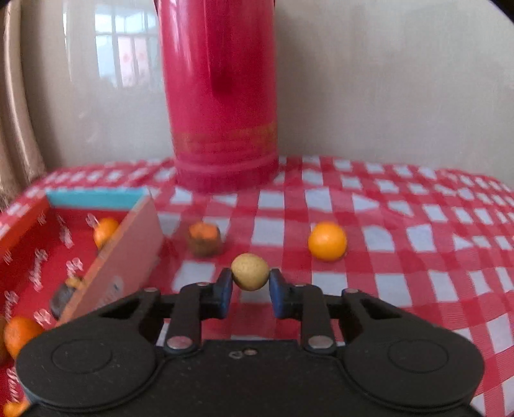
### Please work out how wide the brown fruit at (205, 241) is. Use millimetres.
30 millimetres

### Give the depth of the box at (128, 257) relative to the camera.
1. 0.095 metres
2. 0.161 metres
2

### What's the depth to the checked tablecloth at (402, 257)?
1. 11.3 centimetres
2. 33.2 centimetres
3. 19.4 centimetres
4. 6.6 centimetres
3

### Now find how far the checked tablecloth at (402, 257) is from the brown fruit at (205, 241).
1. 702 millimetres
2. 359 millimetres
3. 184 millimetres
3

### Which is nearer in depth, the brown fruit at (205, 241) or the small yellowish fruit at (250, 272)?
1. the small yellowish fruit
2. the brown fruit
1

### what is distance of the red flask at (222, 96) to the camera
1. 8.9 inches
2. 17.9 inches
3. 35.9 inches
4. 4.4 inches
1

